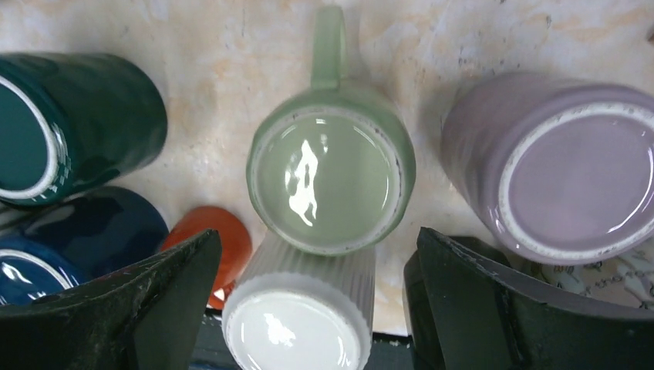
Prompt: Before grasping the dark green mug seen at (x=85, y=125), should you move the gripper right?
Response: no

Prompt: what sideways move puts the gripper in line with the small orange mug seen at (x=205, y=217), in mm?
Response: left 90 mm

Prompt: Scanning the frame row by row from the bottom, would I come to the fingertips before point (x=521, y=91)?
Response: yes

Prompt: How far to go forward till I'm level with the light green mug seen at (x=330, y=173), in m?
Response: 0.022 m

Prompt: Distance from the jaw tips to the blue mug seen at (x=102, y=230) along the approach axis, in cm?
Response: 4.6 cm

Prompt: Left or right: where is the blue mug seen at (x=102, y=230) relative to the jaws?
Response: left

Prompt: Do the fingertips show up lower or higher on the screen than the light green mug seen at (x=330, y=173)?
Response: lower

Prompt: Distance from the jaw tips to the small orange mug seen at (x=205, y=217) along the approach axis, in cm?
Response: 6.7 cm

